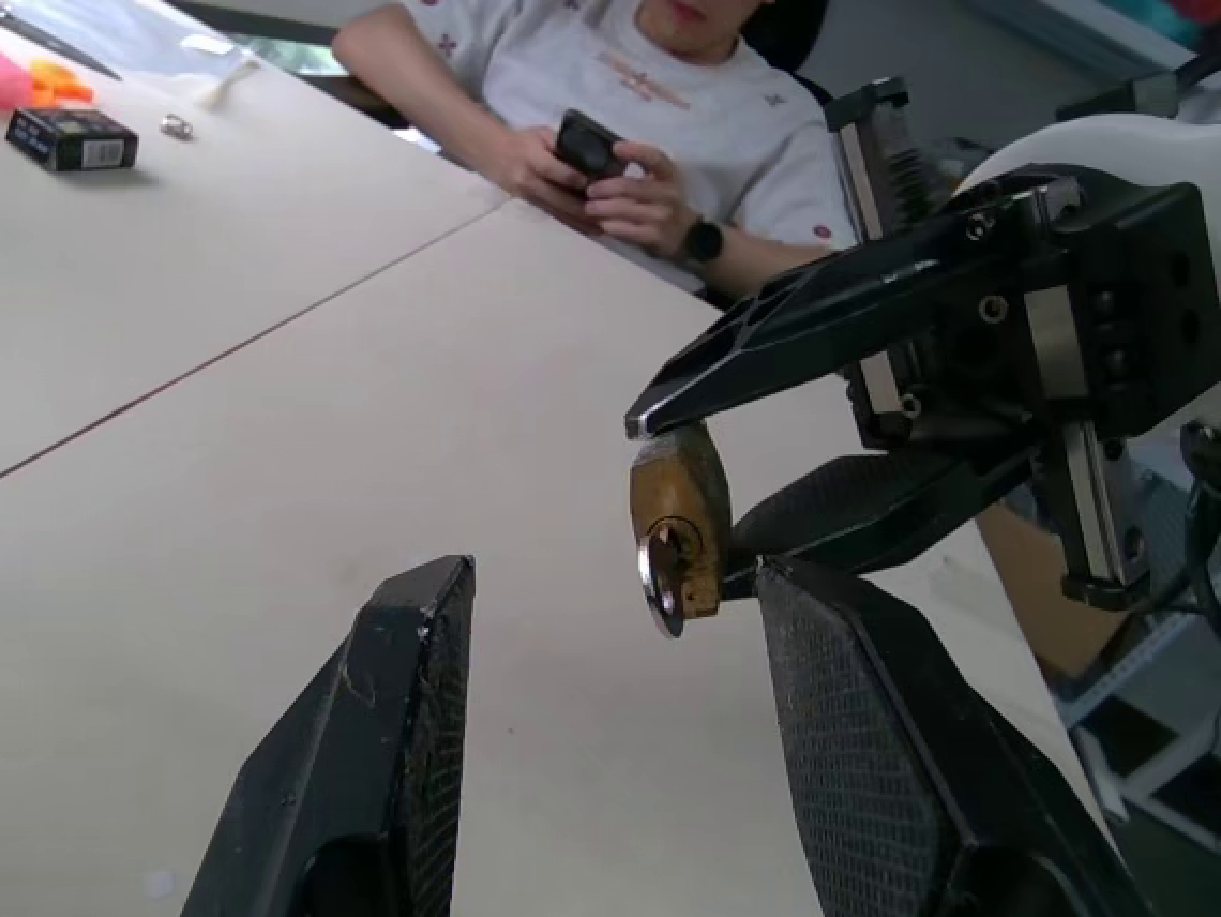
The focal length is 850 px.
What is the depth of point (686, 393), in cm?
12.5
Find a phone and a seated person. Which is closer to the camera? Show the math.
Phone: at (588, 142), depth ≈ 74.9 cm
Seated person: at (645, 86), depth ≈ 91.6 cm
Comparison: 74.9 < 91.6
Answer: phone
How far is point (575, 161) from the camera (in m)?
0.753
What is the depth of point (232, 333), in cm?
33.8
